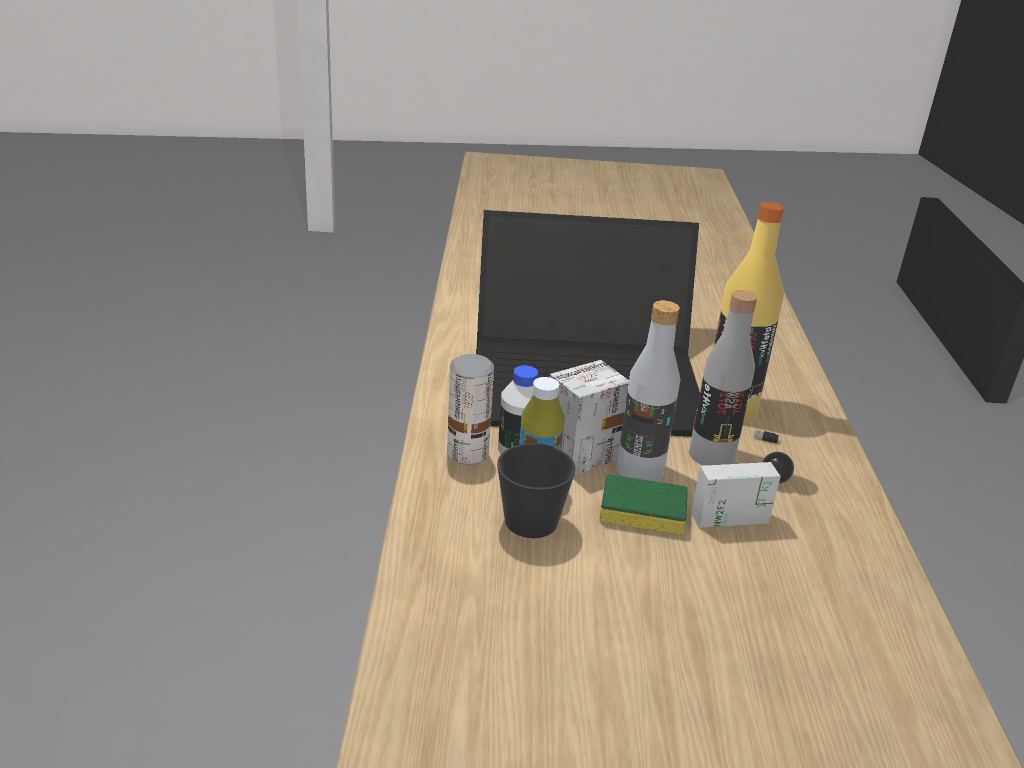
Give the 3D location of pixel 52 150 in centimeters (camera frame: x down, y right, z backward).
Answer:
(-96.7, -190.2, -406.6)

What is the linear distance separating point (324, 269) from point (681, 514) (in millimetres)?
2318

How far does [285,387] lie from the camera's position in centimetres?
258.8

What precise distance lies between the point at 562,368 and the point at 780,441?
12.73 inches

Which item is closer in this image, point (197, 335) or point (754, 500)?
point (754, 500)

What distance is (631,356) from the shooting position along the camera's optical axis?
1.473 meters

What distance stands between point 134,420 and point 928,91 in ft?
12.949

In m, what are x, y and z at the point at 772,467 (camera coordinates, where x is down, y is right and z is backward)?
(0.097, 0.303, -1.143)

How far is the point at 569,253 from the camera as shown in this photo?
146.7 cm

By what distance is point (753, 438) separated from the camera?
1.324m

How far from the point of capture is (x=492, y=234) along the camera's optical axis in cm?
146.0

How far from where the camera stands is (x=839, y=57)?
451.2cm

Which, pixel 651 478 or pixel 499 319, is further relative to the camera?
pixel 499 319

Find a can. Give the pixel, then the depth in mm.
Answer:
[470,408], 1183 mm

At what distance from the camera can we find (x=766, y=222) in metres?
1.231

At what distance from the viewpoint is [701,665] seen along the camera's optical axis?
3.168 ft

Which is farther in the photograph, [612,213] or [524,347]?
[612,213]

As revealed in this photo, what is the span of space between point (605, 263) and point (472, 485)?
17.78 inches

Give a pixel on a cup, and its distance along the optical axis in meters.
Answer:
(533, 503), 1.079 meters
